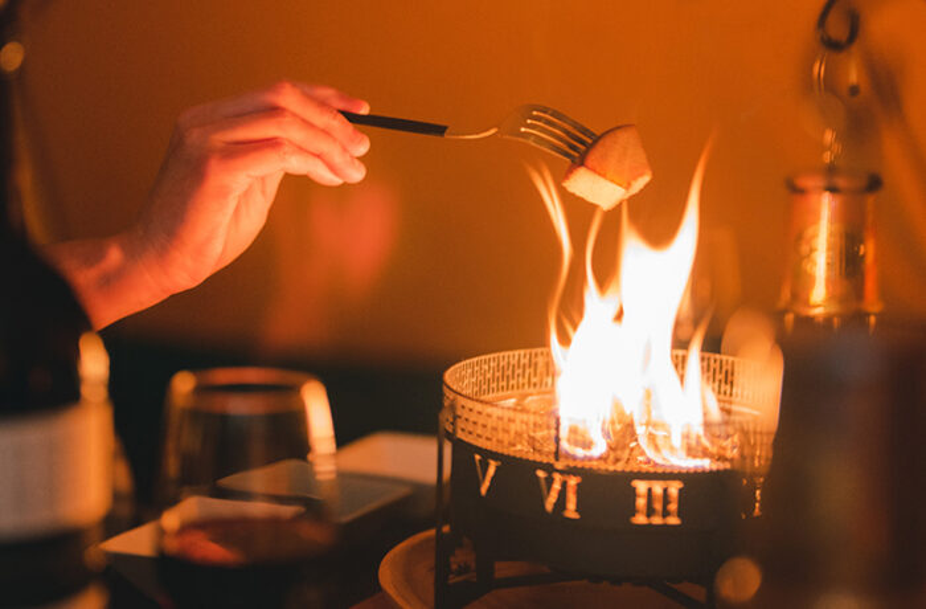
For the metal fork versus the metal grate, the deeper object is the metal fork.
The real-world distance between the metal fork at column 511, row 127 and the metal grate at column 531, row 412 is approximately 21 centimeters.
